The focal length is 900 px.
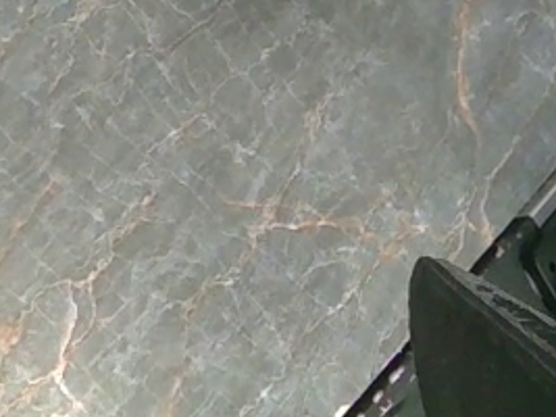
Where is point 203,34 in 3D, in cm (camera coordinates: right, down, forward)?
(-3.6, -8.3, 42.4)

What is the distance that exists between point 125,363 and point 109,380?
10mm

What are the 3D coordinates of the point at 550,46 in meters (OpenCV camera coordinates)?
(0.166, -0.100, 0.577)

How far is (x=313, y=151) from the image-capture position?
454 mm

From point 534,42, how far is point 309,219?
0.213m

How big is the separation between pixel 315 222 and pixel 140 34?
12.6cm

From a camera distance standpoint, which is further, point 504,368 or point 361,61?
point 361,61

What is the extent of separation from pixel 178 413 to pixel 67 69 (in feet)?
0.512

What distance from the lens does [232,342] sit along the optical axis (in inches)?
16.18

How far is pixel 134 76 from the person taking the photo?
1.310 ft

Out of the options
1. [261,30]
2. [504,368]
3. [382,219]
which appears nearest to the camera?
[504,368]

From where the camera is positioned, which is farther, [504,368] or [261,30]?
[261,30]

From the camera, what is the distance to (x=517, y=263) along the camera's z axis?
1.732 feet

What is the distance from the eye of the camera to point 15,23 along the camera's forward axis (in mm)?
368

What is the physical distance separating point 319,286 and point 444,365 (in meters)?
0.309

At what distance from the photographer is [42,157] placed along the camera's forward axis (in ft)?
1.208

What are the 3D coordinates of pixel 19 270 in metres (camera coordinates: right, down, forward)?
(-0.105, 0.025, 0.356)

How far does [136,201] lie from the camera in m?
0.392

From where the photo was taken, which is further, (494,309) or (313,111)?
(313,111)

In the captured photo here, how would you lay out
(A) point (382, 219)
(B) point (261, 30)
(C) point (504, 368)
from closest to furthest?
(C) point (504, 368)
(B) point (261, 30)
(A) point (382, 219)

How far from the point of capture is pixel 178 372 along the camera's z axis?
1.291 ft

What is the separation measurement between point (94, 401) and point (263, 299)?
9.6 centimetres

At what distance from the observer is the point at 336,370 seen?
0.444 meters
